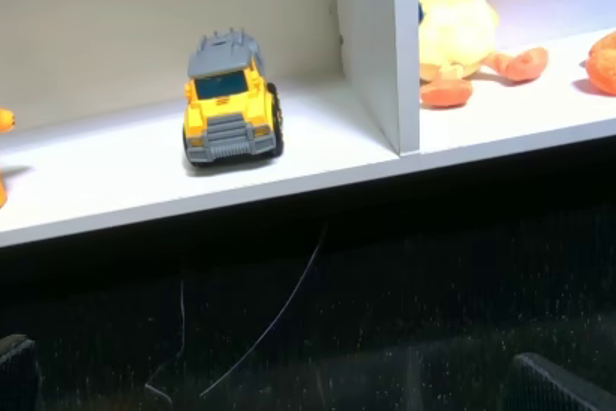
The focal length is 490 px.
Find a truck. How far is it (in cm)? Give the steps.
Pixel: (231, 98)
Opposite edges: (221, 33), (236, 161)
Size in the image = sqrt((236 - 221)**2 + (161 - 33)**2) = 129 px
Real size ~ 8.7 cm
Depth = focal length * real size / size in the image = 490 * 8.7 / 129 = 33.0 cm
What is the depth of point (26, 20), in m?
0.42
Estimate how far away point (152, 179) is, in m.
0.33
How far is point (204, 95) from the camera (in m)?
0.30
